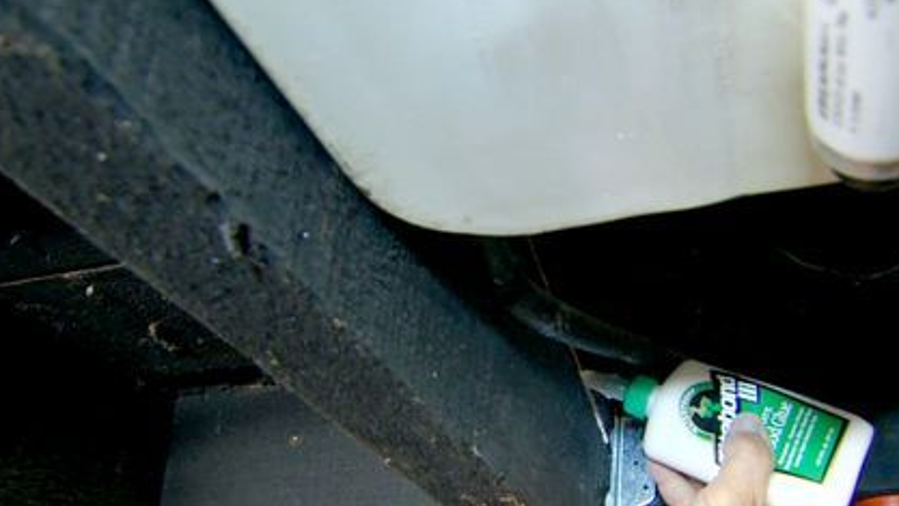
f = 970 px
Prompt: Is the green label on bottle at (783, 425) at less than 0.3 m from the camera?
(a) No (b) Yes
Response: (a) No

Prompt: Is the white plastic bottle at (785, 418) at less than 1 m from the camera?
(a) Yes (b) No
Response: (a) Yes

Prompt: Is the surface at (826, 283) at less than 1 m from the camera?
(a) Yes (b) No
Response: (a) Yes

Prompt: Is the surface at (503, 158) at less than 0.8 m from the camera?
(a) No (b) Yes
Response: (b) Yes

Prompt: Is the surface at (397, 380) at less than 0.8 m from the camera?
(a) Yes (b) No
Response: (a) Yes

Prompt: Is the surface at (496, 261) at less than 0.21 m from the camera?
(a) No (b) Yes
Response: (a) No

